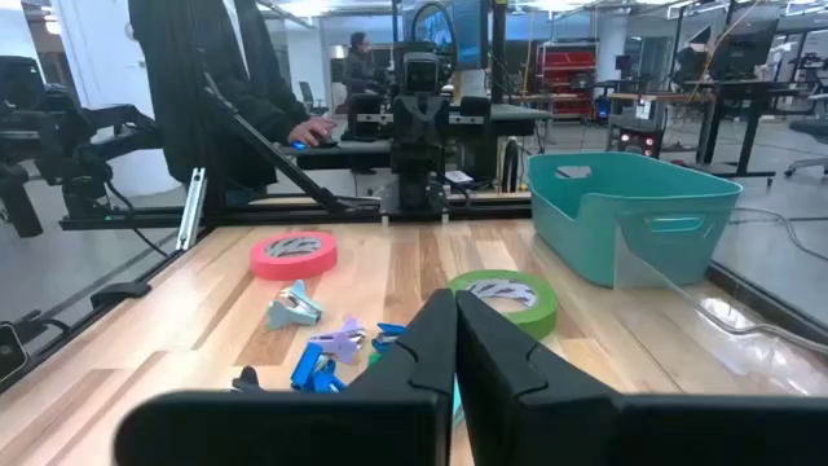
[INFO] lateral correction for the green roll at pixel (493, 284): right
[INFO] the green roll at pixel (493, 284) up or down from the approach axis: down
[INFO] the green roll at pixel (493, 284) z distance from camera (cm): 48.2
